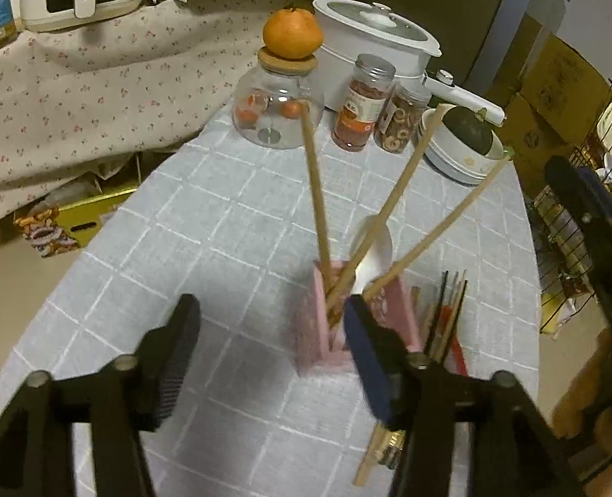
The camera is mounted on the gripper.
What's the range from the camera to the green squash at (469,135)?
43.5 cm.
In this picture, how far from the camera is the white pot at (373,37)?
37.3 cm.
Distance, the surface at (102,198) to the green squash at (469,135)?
64.3 cm.
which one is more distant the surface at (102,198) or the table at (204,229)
The surface at (102,198).
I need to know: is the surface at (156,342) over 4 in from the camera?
No.
